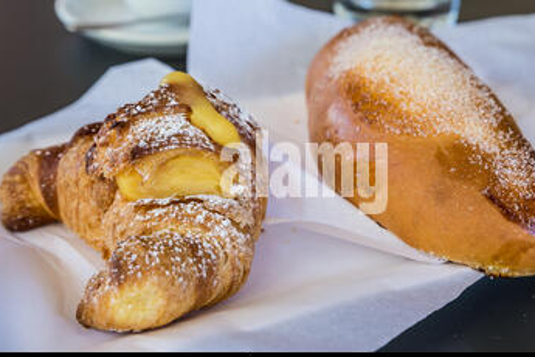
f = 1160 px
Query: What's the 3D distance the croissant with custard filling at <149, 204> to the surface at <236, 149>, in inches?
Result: 1.7 inches
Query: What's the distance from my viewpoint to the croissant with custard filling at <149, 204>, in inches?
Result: 17.6 inches
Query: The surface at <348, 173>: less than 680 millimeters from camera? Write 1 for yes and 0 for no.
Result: 1
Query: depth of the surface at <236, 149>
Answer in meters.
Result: 0.465 meters
